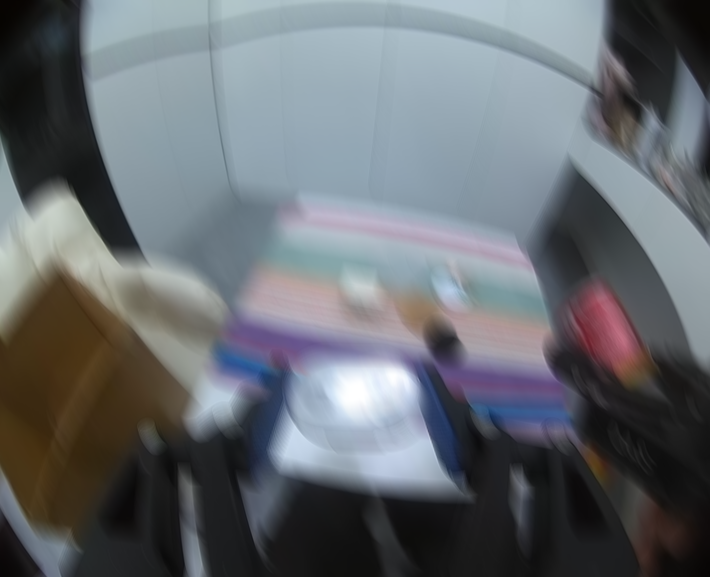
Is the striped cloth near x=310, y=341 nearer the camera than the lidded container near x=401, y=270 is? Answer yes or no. Yes
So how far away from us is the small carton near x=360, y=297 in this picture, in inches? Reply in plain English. That's 14.9 inches.
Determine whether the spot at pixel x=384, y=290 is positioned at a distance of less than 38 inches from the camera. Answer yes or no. Yes
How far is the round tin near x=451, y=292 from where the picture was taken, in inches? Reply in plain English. Around 17.3 inches.
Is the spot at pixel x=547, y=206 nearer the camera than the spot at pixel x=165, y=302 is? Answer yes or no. No
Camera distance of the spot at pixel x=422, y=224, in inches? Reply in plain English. It's about 23.2 inches away.
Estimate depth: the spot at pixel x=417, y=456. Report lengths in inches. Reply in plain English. Roughly 11.4 inches.
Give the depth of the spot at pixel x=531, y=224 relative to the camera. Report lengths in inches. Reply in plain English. It's roughly 45.3 inches from the lens.
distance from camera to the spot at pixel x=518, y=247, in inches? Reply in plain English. About 22.5 inches.
